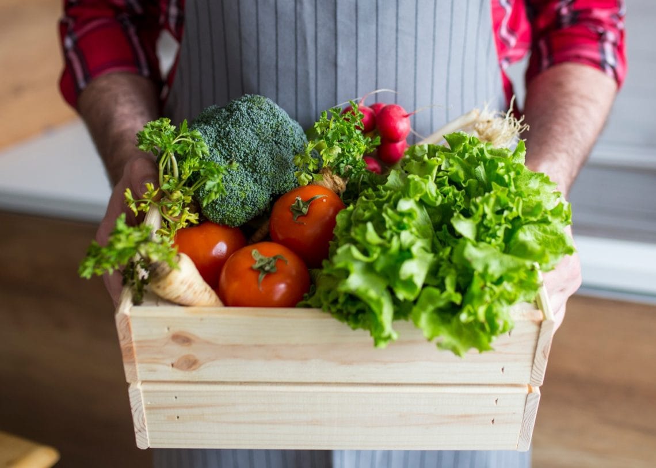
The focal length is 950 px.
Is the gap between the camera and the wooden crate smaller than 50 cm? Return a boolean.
False
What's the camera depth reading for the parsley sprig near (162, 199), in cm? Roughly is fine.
85 cm.
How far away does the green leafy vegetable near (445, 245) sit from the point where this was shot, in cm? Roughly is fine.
79 cm.
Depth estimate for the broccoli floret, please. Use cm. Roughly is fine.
87 cm.
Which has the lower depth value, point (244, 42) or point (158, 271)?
Point (158, 271).
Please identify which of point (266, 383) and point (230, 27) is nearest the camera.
Point (266, 383).
